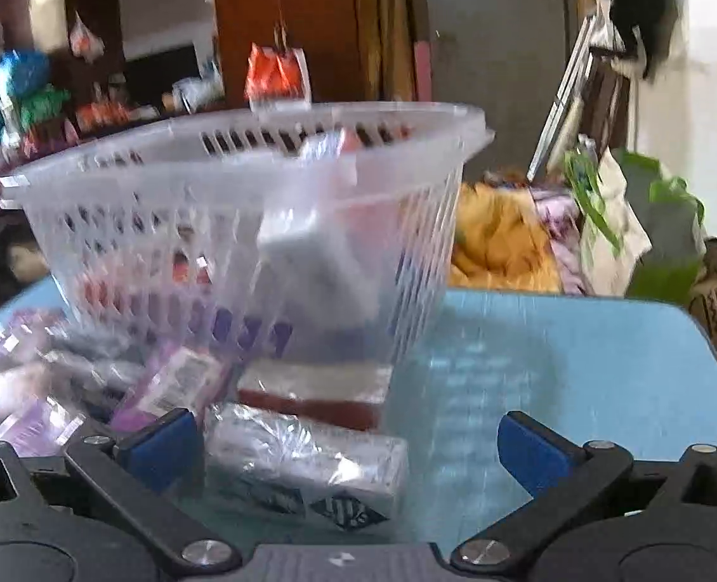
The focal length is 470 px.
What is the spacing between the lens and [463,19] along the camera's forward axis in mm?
2183

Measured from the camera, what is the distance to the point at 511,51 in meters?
2.208

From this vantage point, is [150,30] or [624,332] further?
[150,30]

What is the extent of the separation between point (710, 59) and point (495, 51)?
5.666 feet

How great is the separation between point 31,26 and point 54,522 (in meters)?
3.750

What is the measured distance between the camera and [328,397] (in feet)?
0.556

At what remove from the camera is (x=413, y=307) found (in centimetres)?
22.7

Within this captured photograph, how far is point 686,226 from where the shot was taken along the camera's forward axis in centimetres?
59.3

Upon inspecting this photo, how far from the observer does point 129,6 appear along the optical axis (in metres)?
2.616

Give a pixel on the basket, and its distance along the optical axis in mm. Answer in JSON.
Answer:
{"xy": [243, 238], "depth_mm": 174}

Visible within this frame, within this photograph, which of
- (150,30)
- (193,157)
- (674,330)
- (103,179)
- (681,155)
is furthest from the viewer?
(150,30)

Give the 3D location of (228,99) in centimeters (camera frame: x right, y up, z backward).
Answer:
(-70.0, 104.2, -234.9)

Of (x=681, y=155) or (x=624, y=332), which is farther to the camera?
(x=681, y=155)

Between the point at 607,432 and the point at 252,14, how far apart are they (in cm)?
251.7

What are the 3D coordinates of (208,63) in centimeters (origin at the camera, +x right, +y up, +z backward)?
(-92.0, 141.2, -258.6)

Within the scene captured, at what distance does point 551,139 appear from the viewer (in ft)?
5.305

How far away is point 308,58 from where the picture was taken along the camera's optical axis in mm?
2168

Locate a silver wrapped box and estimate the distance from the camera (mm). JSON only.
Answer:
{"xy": [304, 468], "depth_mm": 148}

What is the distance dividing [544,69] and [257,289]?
257.6 centimetres
